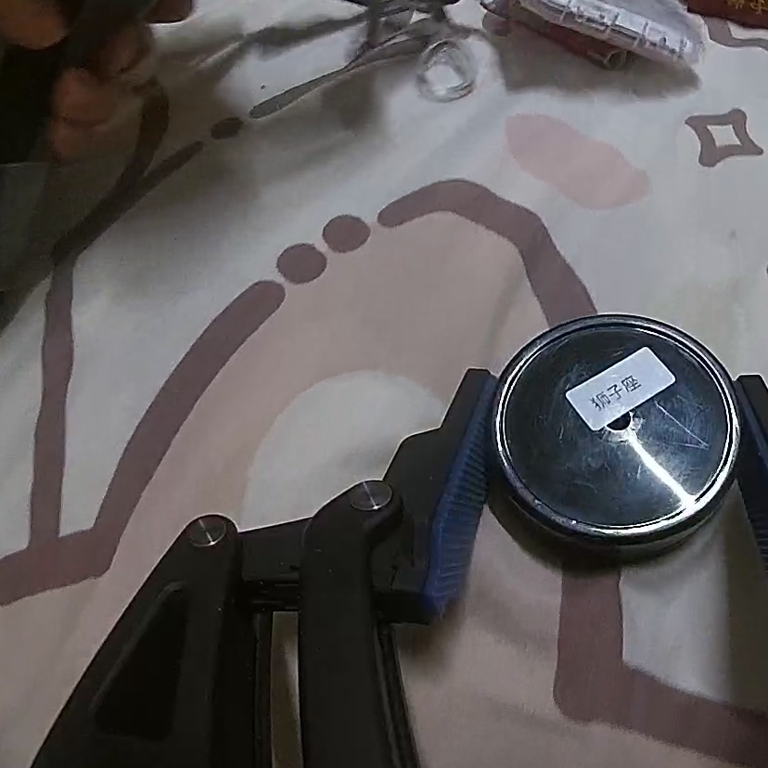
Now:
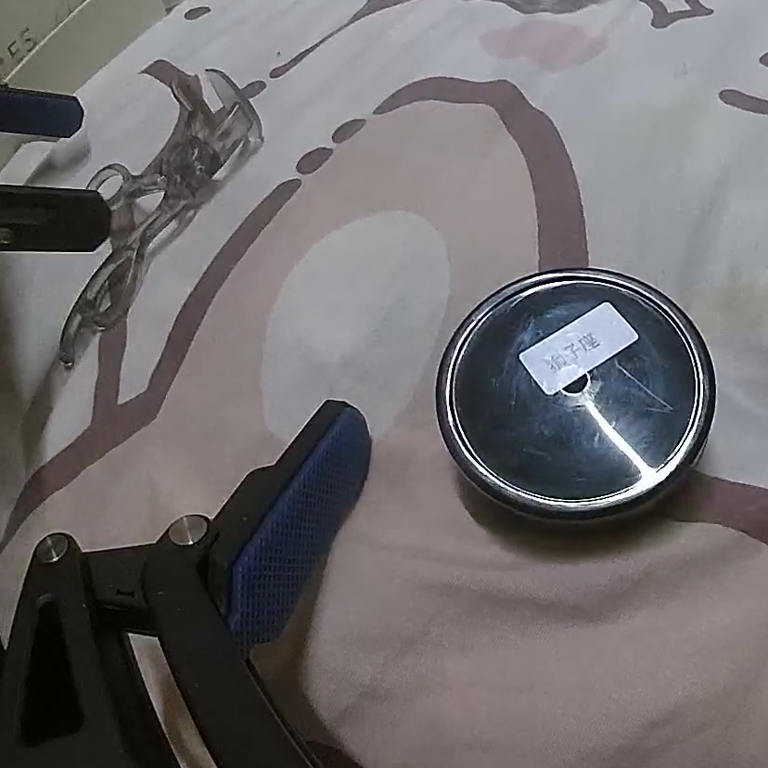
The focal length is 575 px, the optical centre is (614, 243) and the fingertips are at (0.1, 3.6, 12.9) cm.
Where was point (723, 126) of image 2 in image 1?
out of view
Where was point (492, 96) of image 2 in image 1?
[517, 229]
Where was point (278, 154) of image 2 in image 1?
[256, 240]
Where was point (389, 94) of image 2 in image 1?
[398, 195]
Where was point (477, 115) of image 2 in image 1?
[498, 252]
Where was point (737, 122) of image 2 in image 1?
out of view
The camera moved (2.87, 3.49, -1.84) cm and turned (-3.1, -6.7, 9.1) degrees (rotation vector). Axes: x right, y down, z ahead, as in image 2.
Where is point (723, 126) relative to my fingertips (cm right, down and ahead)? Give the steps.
In image 1: out of view, so can't triangulate
Estimated depth ≈ 15.3 cm
Right of the camera = (x - centre x) · depth / focal length = (723 - 614) · 15.3 / 575 = 2.9 cm
Down from the camera = (y - centre y) · depth / focal length = (126 - 243) · 15.3 / 575 = -3.1 cm
From the fingertips = (right, down, depth) - fingertips = (2.9, -3.1, 15.3) - (0.1, 3.6, 12.9) = (2.8, -6.7, 2.4) cm
Between the fingers? no
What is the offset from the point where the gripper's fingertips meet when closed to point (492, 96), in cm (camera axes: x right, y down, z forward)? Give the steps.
In image 1: (517, 229)
Lens distortion: small
Corrected for the turn = (517, 229) rotated by (3.1, 6.7, -9.1) degrees = (581, 208)
Shift in y = 208 - 96 = 112 px
Pixels from centre = 208 - 243 = -35 px
Depth = (focal length · move down - pixels from centre · move ahead) / shift = (575 · 3.49 - (-35) · (-1.84)) / 112 = (2006.75 - 64.4) / 112 = 1942.35 / 112 = 17.3 cm
Right of the camera ≈ -3.8 cm
Down from the camera ≈ -4.6 cm
From the fingertips = (right, down, depth) - fingertips = (-3.8, -4.6, 17.3) - (0.1, 3.6, 12.9) = (-3.9, -8.2, 4.4) cm
Between the fingers? no
